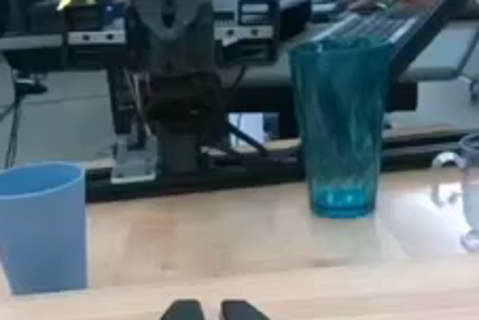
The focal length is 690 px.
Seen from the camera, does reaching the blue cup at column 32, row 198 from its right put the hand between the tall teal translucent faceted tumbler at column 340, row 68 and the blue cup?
yes
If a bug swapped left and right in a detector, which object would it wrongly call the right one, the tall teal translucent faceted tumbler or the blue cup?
the blue cup
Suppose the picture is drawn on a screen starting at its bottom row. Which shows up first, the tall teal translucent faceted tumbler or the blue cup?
the blue cup
